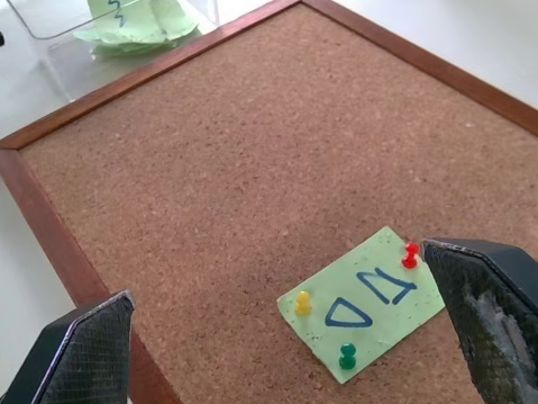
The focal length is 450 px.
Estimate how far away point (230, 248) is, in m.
0.246
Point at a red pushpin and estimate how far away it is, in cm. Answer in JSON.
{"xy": [409, 254], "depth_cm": 23.2}
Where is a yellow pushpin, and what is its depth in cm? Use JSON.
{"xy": [303, 303], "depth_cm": 22.1}
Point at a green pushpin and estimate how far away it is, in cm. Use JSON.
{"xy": [347, 353], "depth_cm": 20.6}
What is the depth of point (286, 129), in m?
0.292
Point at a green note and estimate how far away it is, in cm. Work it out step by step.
Position in the image: (361, 303)
Opposite edges: (333, 262), (394, 344)
Size in the image = sqrt((394 - 333)**2 + (344 - 262)**2) = 102 px
Real size ~ 5.2 cm
Depth = focal length * real size / size in the image = 450 * 5.2 / 102 = 22.9 cm
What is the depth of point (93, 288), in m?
0.238
